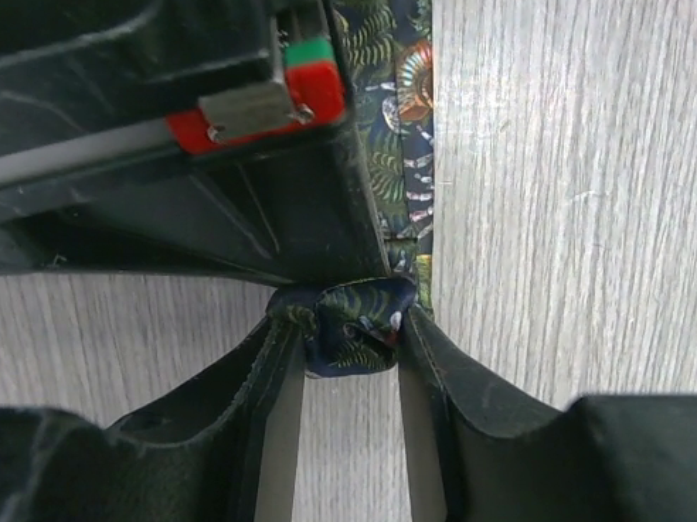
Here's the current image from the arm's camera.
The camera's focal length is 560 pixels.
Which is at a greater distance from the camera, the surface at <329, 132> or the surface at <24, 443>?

the surface at <329, 132>

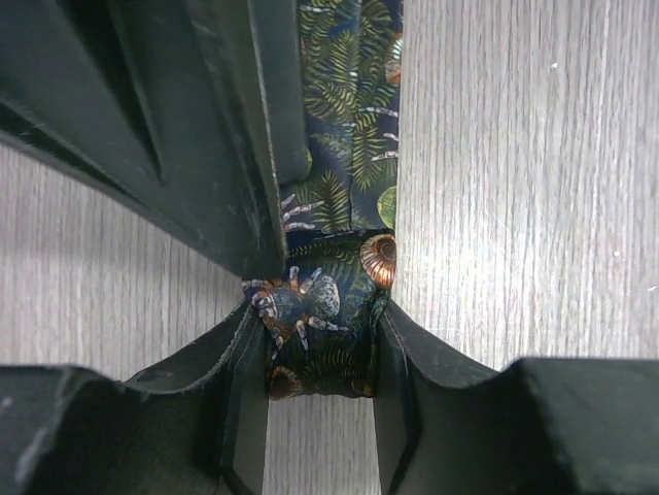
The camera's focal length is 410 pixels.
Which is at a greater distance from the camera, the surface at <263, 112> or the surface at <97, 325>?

the surface at <97, 325>

